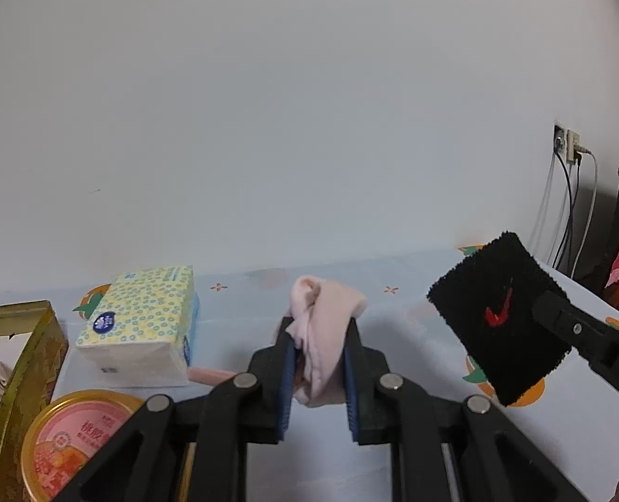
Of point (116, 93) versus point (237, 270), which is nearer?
point (116, 93)

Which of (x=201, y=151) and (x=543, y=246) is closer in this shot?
(x=201, y=151)

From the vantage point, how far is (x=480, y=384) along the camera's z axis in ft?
0.64

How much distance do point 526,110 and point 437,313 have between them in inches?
19.36

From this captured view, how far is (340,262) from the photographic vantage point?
437 millimetres

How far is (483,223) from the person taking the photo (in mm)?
493

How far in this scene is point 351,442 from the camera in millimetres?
159

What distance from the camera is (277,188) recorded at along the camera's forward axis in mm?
366

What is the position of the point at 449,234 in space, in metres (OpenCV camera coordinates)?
(0.252, -0.031, 0.478)

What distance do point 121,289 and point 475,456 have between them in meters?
0.29

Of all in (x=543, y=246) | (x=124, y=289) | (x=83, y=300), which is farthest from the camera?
(x=543, y=246)

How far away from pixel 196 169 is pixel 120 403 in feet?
0.92

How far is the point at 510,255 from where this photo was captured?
14.7 cm

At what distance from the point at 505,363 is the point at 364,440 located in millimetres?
119

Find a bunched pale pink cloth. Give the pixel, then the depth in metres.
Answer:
(322, 332), 0.103 metres

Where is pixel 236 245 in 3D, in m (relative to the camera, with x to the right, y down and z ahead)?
(-0.099, -0.008, 0.382)

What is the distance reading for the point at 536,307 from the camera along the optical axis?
120mm

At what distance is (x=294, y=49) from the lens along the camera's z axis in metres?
0.29

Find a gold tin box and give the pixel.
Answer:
(22, 384)

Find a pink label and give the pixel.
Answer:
(74,440)
